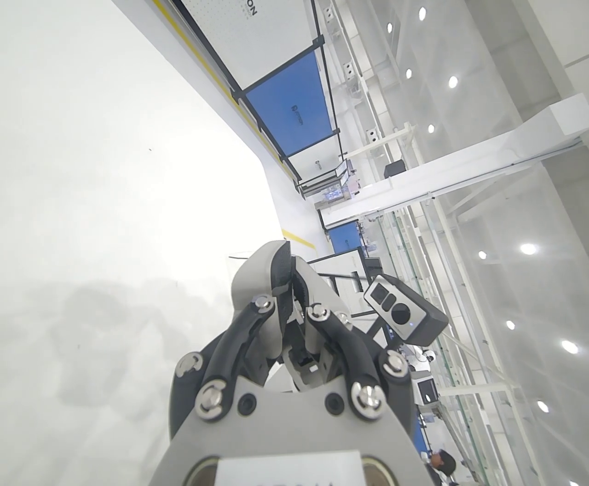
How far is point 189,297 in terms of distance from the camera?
0.27 m

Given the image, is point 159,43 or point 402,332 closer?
point 402,332

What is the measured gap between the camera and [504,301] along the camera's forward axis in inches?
124.95

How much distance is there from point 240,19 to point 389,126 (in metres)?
3.42

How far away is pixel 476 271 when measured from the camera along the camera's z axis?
359.5 cm

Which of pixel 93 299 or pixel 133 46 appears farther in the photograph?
pixel 133 46

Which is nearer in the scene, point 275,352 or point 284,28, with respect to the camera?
point 275,352

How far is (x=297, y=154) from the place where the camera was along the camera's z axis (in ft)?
10.91

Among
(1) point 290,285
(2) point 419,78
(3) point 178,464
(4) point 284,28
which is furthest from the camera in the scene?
(2) point 419,78

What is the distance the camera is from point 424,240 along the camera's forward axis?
4.33m

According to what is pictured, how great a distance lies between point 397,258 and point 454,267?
0.99 metres

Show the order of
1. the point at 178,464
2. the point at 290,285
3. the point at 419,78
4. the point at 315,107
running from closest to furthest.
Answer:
1. the point at 178,464
2. the point at 290,285
3. the point at 315,107
4. the point at 419,78

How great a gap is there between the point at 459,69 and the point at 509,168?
1629 millimetres

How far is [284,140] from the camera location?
2.90 meters

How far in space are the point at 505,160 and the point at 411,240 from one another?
2332 mm

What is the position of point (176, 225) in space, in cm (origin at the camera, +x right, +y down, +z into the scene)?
(-14.9, -4.0, 27.9)

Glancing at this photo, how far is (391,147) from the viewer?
3969 mm

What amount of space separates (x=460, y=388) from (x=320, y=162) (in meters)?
4.88

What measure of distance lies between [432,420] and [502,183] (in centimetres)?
463.4

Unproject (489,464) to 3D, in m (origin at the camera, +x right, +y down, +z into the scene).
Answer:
(3.838, 3.973, 3.591)

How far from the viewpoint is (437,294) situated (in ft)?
14.10

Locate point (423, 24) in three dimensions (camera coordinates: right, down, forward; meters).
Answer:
(2.018, -3.482, 2.969)

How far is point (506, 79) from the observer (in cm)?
217.0
